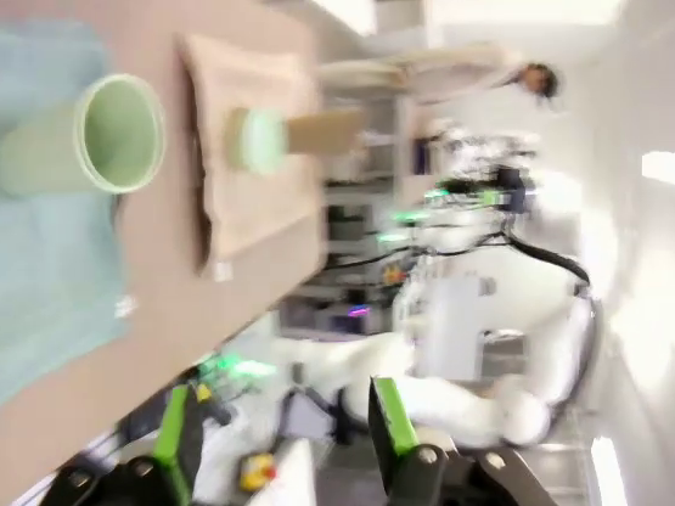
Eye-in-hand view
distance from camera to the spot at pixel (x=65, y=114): 26.2 cm.
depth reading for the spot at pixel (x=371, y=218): 245.9 cm.
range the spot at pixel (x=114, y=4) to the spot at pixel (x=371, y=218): 207.7 cm.
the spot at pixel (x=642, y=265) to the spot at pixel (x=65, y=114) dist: 440.2 cm.
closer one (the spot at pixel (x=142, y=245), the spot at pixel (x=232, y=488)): The spot at pixel (x=142, y=245).
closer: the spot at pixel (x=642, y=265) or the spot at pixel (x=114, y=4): The spot at pixel (x=114, y=4).
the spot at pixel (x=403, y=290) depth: 264.5 cm.
